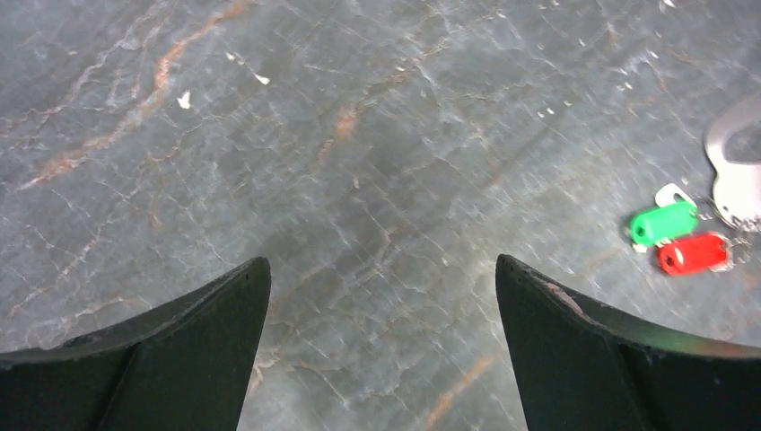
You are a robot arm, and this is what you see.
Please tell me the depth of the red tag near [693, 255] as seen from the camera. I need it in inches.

approx. 9.7 inches

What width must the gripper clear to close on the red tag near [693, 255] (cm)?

approx. 2.3 centimeters

